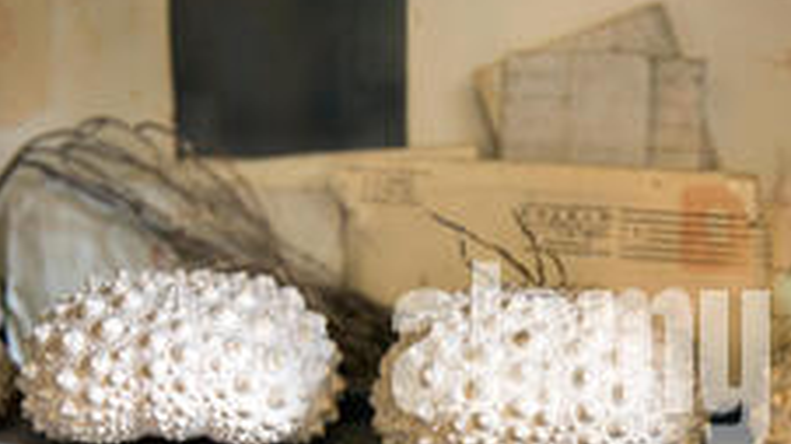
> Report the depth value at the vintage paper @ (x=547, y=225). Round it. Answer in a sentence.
I'd estimate 0.57 m.
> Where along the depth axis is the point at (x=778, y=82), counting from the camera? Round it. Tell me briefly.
Close to 0.57 m.
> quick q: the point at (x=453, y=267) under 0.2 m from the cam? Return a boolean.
false
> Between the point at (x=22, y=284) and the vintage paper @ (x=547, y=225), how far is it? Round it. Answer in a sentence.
The distance is about 0.20 m.
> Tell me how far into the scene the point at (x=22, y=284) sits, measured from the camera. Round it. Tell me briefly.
0.61 m or so.
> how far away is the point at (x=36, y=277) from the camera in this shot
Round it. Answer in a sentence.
It's about 0.61 m away.
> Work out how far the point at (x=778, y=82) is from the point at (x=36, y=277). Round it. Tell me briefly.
Close to 0.28 m.
